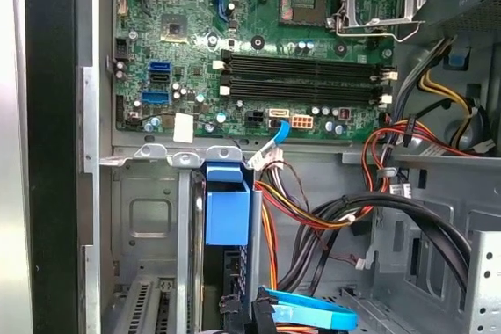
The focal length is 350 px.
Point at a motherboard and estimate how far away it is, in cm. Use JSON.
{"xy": [235, 49], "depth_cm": 30.3}
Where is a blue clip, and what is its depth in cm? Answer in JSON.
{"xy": [294, 308], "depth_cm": 16.6}
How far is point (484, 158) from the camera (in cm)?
21.1
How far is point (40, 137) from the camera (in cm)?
14.2
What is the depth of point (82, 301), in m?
0.154
